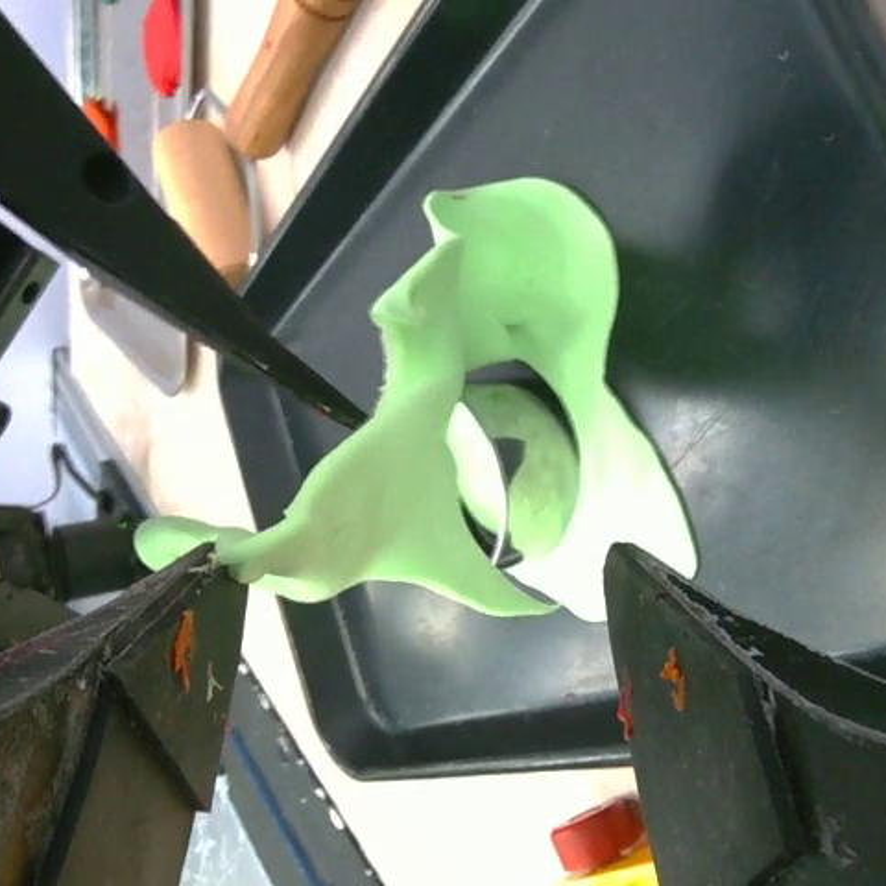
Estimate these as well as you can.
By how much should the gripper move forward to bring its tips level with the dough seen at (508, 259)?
14.2cm

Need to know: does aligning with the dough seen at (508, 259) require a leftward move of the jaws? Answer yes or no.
no

